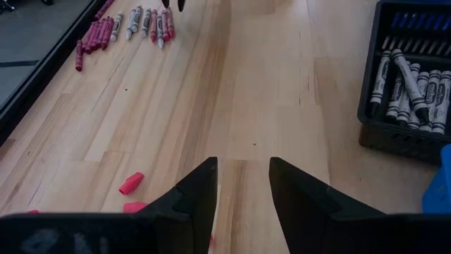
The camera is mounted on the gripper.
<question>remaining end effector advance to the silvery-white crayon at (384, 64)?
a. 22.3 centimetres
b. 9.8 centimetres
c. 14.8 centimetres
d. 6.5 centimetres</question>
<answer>c</answer>
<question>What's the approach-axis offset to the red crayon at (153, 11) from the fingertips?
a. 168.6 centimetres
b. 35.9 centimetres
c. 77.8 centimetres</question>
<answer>b</answer>
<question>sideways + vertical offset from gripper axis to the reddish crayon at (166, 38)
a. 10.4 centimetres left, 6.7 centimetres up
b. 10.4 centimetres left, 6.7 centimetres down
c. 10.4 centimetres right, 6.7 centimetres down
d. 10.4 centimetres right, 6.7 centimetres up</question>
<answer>a</answer>
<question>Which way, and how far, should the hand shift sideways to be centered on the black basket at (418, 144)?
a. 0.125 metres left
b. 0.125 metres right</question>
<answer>b</answer>
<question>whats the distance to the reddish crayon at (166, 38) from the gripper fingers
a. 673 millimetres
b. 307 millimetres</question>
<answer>b</answer>
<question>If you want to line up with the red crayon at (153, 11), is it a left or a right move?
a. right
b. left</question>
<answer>b</answer>
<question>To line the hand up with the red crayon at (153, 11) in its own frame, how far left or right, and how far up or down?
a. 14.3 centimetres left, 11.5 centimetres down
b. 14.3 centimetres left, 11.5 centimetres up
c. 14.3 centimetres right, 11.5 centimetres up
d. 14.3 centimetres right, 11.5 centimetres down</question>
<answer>b</answer>
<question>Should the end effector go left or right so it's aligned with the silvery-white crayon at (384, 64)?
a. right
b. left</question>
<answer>a</answer>
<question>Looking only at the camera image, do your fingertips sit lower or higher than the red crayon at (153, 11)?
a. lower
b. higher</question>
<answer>a</answer>
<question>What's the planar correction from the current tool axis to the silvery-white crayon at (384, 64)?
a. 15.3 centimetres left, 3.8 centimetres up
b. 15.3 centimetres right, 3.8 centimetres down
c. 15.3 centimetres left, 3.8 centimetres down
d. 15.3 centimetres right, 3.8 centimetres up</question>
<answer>d</answer>
